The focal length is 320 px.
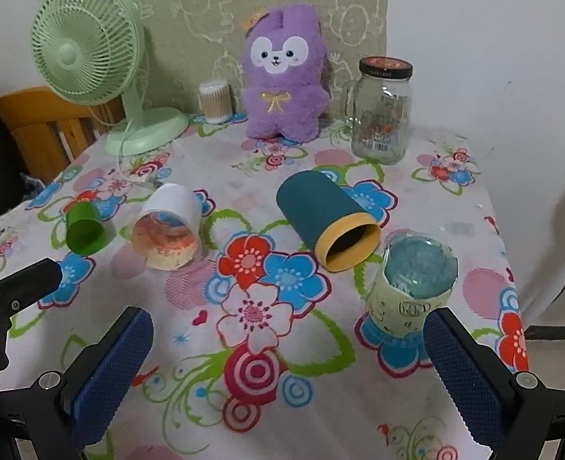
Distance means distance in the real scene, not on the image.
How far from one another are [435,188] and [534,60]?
32.8 centimetres

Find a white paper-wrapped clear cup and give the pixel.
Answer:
[170,232]

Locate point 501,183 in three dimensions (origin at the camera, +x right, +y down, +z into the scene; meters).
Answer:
(0.449, -0.091, 0.551)

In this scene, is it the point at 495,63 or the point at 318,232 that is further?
the point at 495,63

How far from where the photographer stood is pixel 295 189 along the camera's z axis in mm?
334

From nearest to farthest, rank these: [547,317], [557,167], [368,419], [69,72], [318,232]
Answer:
[368,419] → [318,232] → [69,72] → [557,167] → [547,317]

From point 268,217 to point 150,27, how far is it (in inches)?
18.89

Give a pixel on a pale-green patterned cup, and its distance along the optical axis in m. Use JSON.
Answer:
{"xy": [411, 288], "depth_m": 0.210}

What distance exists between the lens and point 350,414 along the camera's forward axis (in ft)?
0.68

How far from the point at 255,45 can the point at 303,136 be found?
0.17 metres

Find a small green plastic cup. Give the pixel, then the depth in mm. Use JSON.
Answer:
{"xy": [84, 227], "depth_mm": 345}

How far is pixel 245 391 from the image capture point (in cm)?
22.9

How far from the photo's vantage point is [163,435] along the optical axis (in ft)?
0.66

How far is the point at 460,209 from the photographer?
363 millimetres

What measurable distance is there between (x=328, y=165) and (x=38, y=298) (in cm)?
39.0

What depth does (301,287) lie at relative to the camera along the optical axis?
0.30 metres

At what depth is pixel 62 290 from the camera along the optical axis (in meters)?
0.31

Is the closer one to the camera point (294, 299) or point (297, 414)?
point (297, 414)

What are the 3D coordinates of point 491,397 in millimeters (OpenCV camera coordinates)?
(53, 43, 62)

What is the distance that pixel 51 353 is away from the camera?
24.7cm
